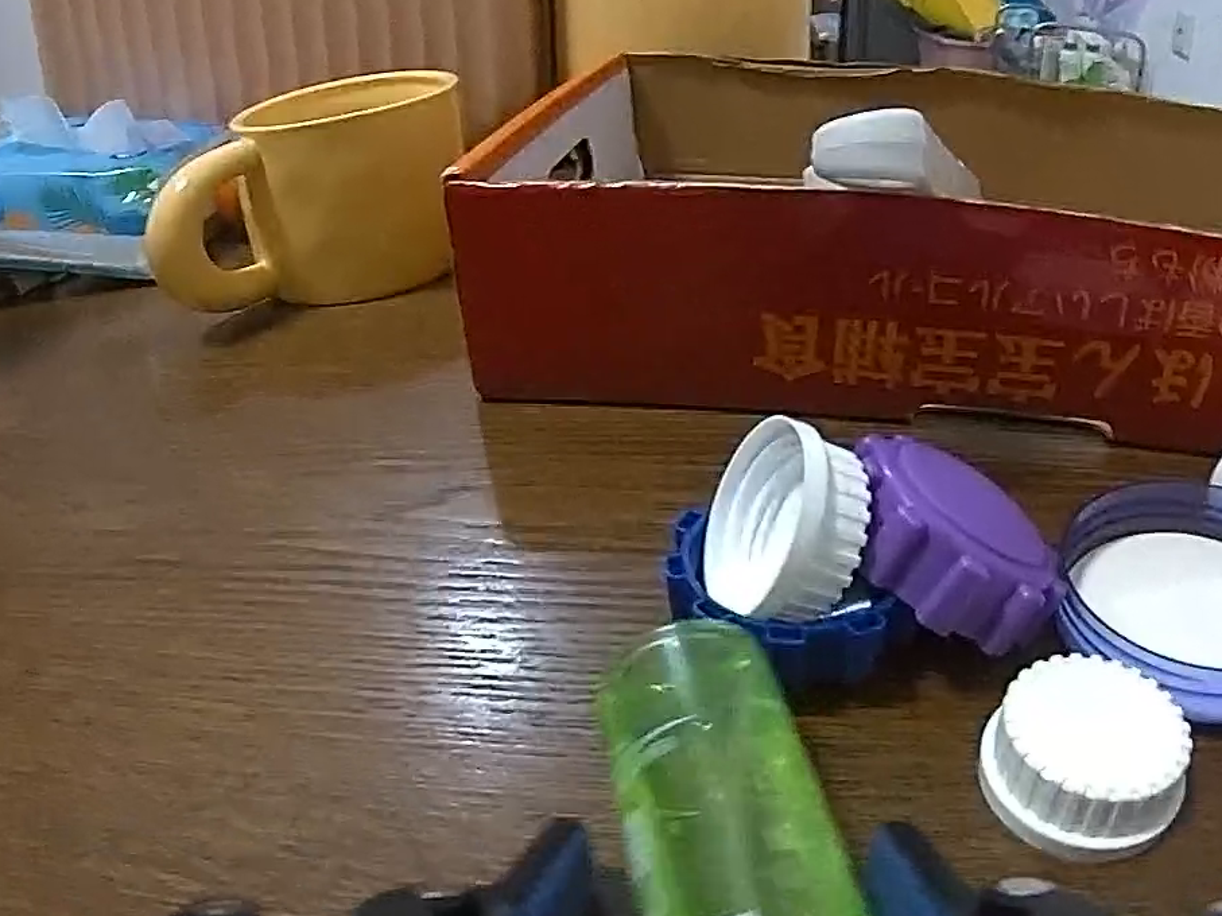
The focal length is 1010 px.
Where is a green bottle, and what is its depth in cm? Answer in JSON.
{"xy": [745, 874], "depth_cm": 12.7}
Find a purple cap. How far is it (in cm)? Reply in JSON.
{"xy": [954, 544], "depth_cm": 18.7}
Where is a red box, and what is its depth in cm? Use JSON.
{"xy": [981, 336], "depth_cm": 26.2}
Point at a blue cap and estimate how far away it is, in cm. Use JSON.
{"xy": [819, 632], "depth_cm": 18.7}
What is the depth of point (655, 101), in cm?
43.4
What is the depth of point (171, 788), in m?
0.180
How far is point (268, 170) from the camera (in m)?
0.324
